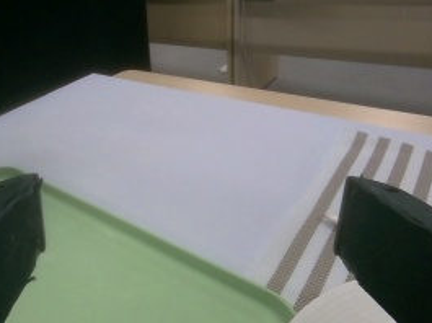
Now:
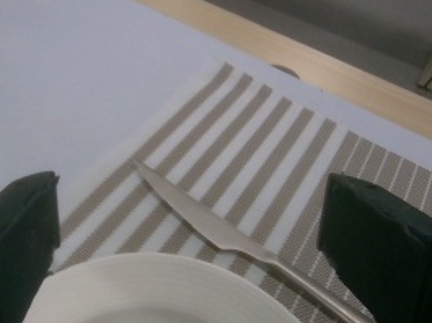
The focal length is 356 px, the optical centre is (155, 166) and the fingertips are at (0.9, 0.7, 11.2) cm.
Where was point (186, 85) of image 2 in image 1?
[331, 153]
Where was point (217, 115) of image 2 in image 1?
[373, 170]
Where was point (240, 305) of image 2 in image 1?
out of view
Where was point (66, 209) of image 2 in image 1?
[274, 260]
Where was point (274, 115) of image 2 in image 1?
[427, 165]
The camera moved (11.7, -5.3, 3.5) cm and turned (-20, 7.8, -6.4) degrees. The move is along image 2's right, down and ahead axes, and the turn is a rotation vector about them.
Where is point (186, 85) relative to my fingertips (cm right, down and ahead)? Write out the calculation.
Same point in image 1: (331, 153)
Lens distortion: small
Without the rotation = (331, 153) rotated by (20, -7.8, 6.4) degrees = (290, 44)
Parallax in x = 290 - 186 = 104 px
Pixels from centre = 290 - 155 = 135 px
Depth = (focal length × move right - pixels from centre × move ahead) / parallax = (356 × 11.7 - 135 × 3.5) / 104 = (4165.2 - 472.5) / 104 = 3692.7 / 104 = 35.5 cm
Right of the camera = (x - centre x) × depth / focal length = (186 - 155) × 35.5 / 356 = 3.1 cm
Down from the camera = (y - centre y) × depth / focal length = (85 - 166) × 35.5 / 356 = -8.1 cm
From the fingertips = (right, down, depth) - fingertips = (3.1, -8.1, 35.5) - (0.9, 0.7, 11.2) = (2.2, -8.8, 24.3) cm
Between the fingers? no
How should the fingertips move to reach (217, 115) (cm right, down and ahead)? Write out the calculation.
Same point in image 1: (373, 170)
Lens distortion: small
Without the rotation = (373, 170) rotated by (20, -7.8, 6.4) degrees = (324, 67)
Parallax in x = 324 - 217 = 107 px
Pixels from centre = 324 - 155 = 169 px
Depth = (focal length × move right - pixels from centre × move ahead) / parallax = (356 × 11.7 - 169 × 3.5) / 107 = (4165.2 - 591.5) / 107 = 3573.7 / 107 = 33.4 cm
Right of the camera = (x - centre x) × depth / focal length = (217 - 155) × 33.4 / 356 = 5.8 cm
Down from the camera = (y - centre y) × depth / focal length = (115 - 166) × 33.4 / 356 = -4.8 cm
From the fingertips = (right, down, depth) - fingertips = (5.8, -4.8, 33.4) - (0.9, 0.7, 11.2) = (4.9, -5.5, 22.2) cm
Between the fingers? no
